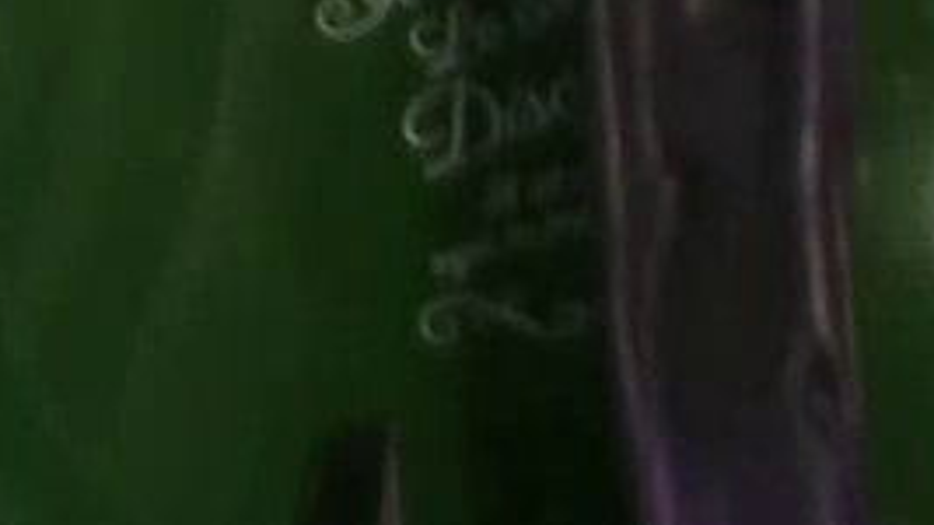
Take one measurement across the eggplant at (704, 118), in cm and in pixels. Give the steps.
Actual size ≈ 2.9 cm
Opposite edges: (601, 124), (849, 110)
Size in pixels = √((849 − 601)² + (124 − 110)²) = 248 px
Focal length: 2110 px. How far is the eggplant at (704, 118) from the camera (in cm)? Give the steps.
Depth = focal length × actual size / size in pixels = 2110 × 2.9 / 248 = 24.7 cm
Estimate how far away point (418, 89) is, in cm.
28.5
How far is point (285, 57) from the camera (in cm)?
28.4
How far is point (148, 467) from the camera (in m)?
0.274
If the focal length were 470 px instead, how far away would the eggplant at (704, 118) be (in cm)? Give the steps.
Depth = focal length × actual size / size in pixels = 470 × 2.9 / 248 = 5.5 cm
